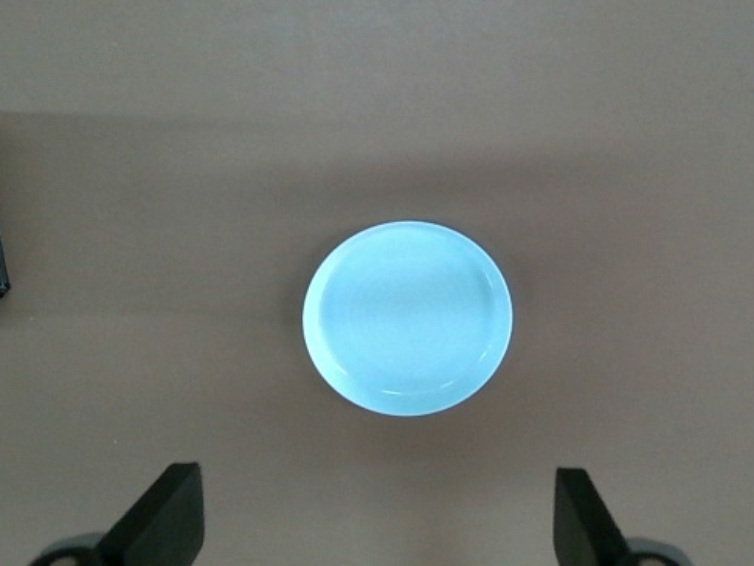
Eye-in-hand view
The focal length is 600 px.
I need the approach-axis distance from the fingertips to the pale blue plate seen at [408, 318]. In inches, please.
Approx. 14.8 inches.

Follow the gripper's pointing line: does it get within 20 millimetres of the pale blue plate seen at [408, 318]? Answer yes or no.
No.

